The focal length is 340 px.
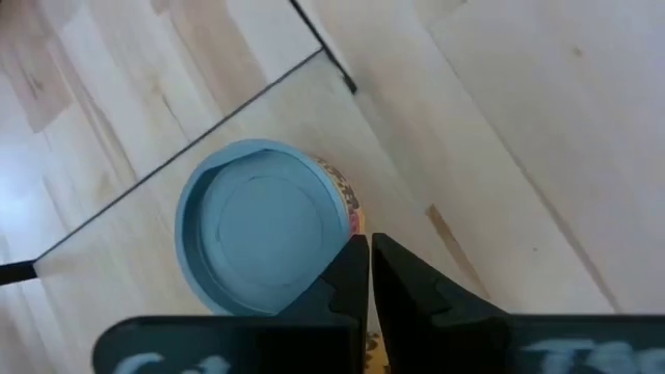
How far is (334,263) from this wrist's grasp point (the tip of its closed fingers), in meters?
0.030

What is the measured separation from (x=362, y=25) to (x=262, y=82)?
0.214ft

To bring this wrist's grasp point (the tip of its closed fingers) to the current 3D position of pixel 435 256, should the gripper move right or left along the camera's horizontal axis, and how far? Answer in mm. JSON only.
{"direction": "right", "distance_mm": 41}

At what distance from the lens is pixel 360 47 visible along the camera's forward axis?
18.3 centimetres

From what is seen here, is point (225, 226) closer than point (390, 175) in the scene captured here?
Yes

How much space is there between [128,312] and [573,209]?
267mm

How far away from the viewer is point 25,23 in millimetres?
253

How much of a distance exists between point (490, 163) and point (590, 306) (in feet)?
0.258

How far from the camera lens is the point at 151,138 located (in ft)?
0.719

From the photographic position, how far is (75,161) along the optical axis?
0.238 m

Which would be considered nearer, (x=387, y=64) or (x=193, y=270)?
(x=193, y=270)

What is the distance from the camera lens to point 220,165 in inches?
5.19

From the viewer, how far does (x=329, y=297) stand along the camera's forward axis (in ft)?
0.211

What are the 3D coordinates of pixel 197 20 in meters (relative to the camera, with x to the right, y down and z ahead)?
(-0.087, -0.108, 0.212)

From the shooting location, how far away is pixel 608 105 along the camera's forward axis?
152 mm

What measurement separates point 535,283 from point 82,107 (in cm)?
30.3

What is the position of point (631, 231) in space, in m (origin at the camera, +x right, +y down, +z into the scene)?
(0.132, 0.018, 0.149)

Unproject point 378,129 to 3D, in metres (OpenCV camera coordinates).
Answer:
(0.023, -0.033, 0.179)

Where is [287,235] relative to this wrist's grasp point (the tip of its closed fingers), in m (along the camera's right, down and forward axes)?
(-0.029, -0.002, 0.021)

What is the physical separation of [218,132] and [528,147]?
17.1 centimetres

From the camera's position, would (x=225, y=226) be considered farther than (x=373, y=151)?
No

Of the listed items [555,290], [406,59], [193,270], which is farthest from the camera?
[406,59]

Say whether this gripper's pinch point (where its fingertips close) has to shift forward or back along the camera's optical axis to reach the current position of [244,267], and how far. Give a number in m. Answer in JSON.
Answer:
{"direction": "forward", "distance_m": 0.025}

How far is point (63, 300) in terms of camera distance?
238 mm

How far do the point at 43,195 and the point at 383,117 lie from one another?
254mm

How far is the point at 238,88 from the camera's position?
0.203 meters

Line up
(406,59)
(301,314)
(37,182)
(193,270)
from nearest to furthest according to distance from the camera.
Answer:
(301,314) → (193,270) → (406,59) → (37,182)
